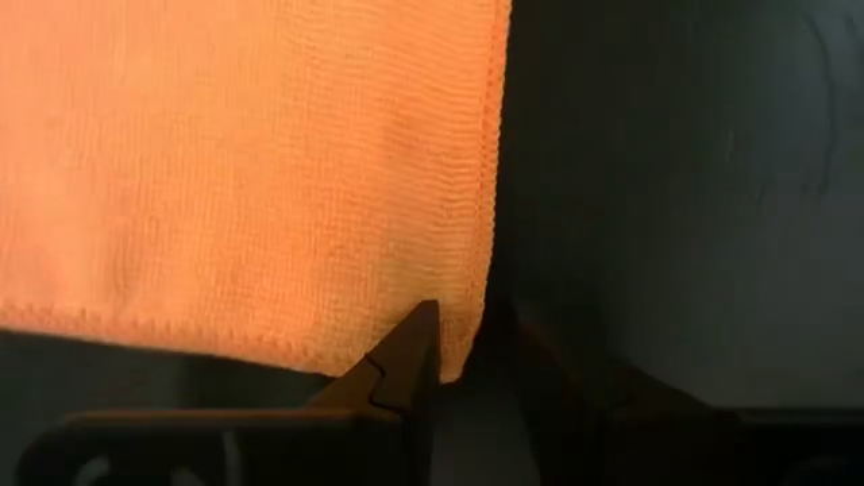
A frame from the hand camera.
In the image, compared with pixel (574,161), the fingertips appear lower.
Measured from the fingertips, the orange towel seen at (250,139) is 7 cm away.
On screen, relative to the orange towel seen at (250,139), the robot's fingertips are lower.
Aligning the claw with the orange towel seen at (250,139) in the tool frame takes 5 cm to the left and 4 cm up.
